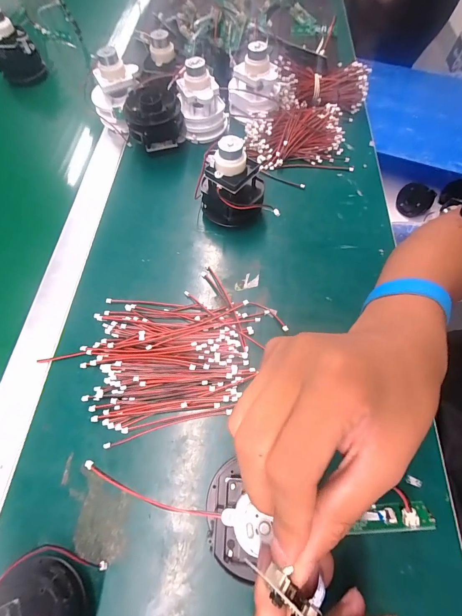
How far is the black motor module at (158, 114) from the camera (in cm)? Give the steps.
Edges: (149, 81), (166, 149)
Actual span ≈ 9.3 cm
Apparent span = sqrt((166 - 149)^2 + (149 - 81)^2) = 70 px
Focal length ≈ 300 px
Depth = focal length * actual span / apparent span = 300 * 9.3 / 70 = 39.9 cm
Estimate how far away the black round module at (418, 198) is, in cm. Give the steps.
Edges: (395, 200), (434, 200)
Actual span ≈ 9.1 cm
Apparent span = 434 - 395 = 39 px
Depth = focal length * actual span / apparent span = 300 * 9.1 / 39 = 70.0 cm
